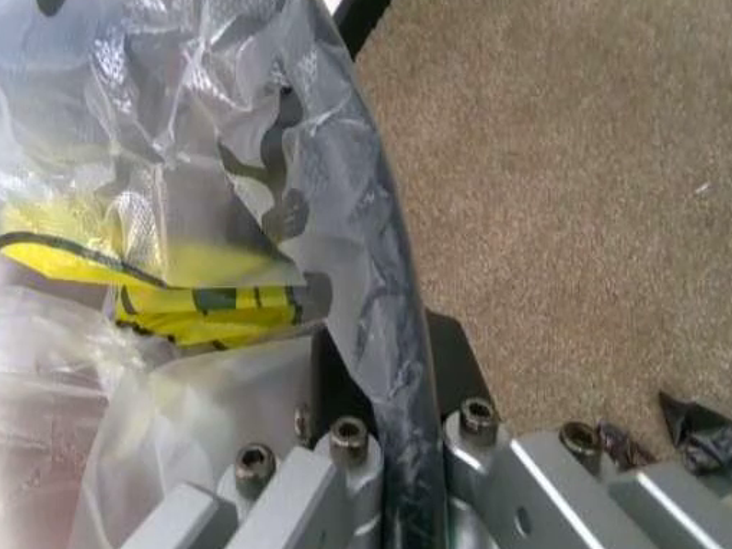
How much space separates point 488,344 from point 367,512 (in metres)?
0.342

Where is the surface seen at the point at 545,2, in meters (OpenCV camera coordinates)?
(0.152, -0.174, 0.422)

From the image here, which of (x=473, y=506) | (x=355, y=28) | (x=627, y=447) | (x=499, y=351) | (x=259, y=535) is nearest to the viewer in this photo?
(x=259, y=535)

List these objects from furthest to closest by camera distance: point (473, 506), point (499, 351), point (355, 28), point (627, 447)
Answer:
point (355, 28) > point (499, 351) > point (627, 447) > point (473, 506)

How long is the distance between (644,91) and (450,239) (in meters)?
0.168

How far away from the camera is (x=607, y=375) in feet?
1.215

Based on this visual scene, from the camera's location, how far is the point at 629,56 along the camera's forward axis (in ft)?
1.275

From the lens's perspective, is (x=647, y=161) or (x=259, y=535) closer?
(x=259, y=535)

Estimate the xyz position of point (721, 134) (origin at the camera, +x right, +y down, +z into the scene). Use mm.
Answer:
(250, -74, 356)

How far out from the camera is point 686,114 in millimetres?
367

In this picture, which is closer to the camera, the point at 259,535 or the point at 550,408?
the point at 259,535

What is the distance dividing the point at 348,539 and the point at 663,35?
0.408 metres

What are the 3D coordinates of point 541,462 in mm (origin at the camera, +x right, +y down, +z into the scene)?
(28, 23, 78)

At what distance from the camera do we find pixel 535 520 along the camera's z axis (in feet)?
0.249

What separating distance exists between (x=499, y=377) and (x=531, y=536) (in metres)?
0.342

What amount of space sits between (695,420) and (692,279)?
7.4 centimetres

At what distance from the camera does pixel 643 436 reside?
0.355 meters

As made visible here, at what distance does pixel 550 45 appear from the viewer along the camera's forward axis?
41.6cm

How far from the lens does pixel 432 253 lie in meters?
0.446

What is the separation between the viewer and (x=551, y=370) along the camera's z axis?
0.389 m

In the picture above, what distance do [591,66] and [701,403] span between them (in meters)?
0.208

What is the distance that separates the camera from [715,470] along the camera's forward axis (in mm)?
332

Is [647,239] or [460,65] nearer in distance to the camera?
[647,239]
